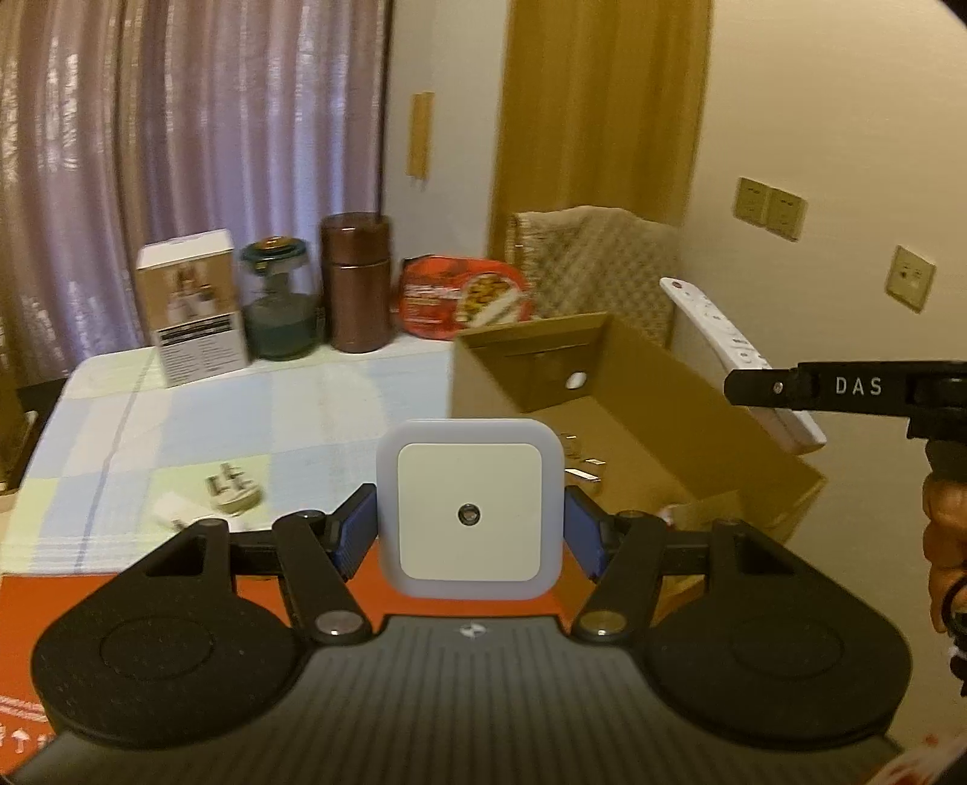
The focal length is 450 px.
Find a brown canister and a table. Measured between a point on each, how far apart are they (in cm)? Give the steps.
Brown canister: pixel (357, 282), depth ≈ 62.4 cm
Table: pixel (339, 387), depth ≈ 59.8 cm
Gap in the image plane ≈ 15.0 cm
Depth gap = 62.4 - 59.8 = 2.6 cm
Distance = √(gap in the image plane² + depth gap²) = √(15.0² + 2.6²) = 15.2 cm
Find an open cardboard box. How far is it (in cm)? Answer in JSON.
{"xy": [756, 447], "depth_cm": 37.7}
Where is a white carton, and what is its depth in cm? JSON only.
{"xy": [192, 307], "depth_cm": 51.9}
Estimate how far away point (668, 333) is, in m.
1.07
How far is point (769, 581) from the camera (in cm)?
6.2
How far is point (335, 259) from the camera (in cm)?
60.4
